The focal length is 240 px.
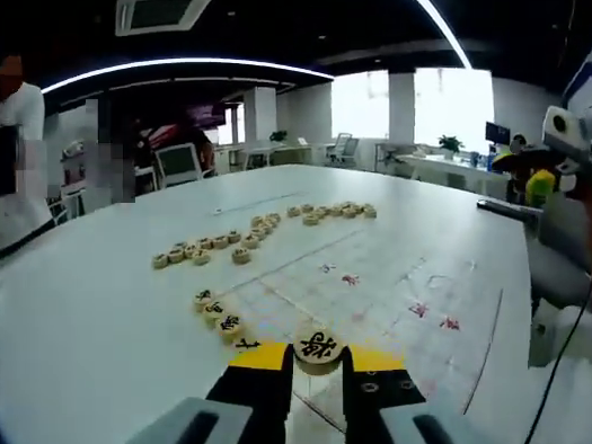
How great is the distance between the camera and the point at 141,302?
0.223 meters

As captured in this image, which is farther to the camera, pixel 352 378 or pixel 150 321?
pixel 150 321

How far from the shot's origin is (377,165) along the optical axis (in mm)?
4749

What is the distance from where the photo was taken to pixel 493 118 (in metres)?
2.893

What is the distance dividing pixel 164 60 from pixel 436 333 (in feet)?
14.646

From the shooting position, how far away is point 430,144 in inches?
158.08

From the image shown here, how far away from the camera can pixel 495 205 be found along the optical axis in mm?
496

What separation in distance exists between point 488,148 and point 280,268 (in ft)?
15.293

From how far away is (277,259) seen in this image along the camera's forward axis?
1.025ft

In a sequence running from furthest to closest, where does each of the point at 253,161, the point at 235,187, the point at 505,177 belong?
the point at 253,161 → the point at 505,177 → the point at 235,187

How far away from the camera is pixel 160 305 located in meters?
0.220

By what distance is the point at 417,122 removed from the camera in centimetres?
408.6

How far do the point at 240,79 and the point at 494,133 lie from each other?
5643mm

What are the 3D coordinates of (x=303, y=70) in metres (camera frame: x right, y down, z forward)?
(0.126, -3.369, 4.500)

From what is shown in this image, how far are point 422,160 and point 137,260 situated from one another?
2.329 m

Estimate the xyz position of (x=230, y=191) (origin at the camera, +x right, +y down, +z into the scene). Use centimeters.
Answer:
(-21.1, -10.1, 74.5)

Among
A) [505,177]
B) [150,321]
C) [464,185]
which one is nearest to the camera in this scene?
[150,321]

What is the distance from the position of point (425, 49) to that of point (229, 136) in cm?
559.4

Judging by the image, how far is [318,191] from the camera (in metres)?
0.677

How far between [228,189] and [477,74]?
4.947 metres

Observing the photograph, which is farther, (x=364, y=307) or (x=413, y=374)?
(x=364, y=307)

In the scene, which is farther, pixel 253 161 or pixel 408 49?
pixel 253 161

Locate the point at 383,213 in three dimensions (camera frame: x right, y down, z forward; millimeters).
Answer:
(182, -19, 471)
